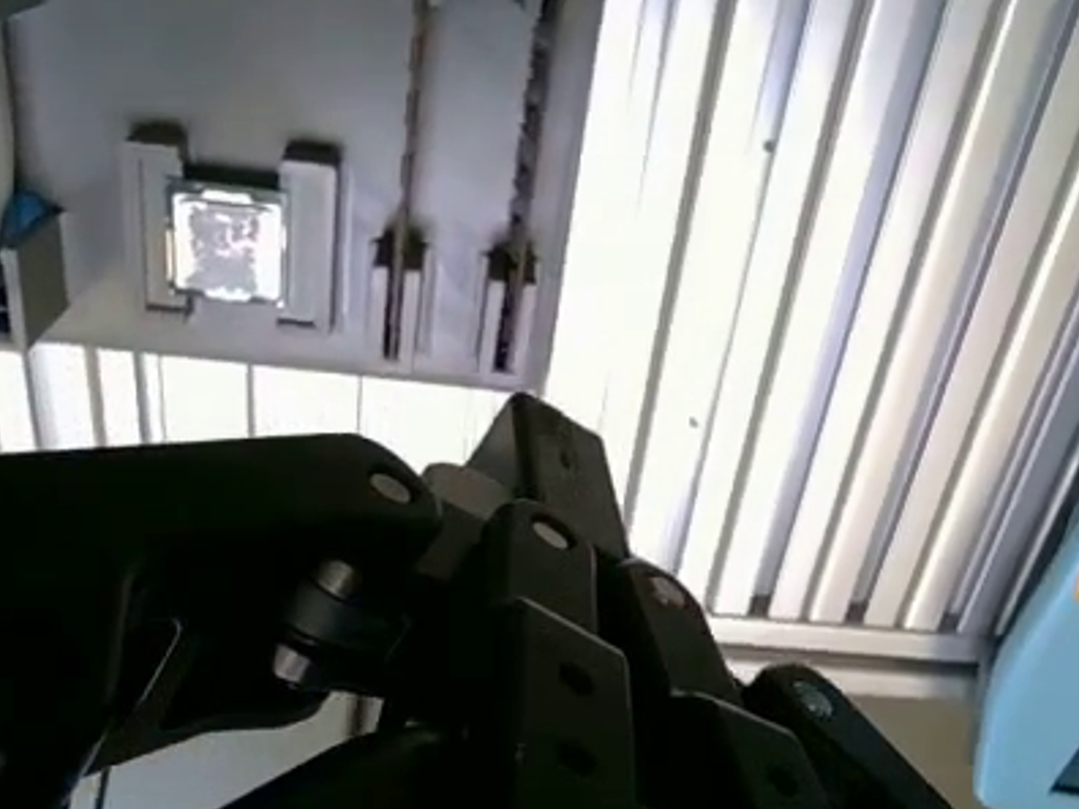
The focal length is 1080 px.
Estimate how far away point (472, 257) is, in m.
0.347
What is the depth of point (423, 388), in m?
0.379
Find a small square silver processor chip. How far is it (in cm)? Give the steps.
Position in the image: (230, 230)
Endpoints: (224, 301), (229, 187)
Apparent size = sqrt((229 - 224)^2 + (301 - 187)^2) = 114 px
Real size ≈ 3.6 cm
Distance from the camera = focal length * real size / apparent size = 1080 * 3.6 / 114 = 34.1 cm
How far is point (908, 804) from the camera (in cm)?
10.3
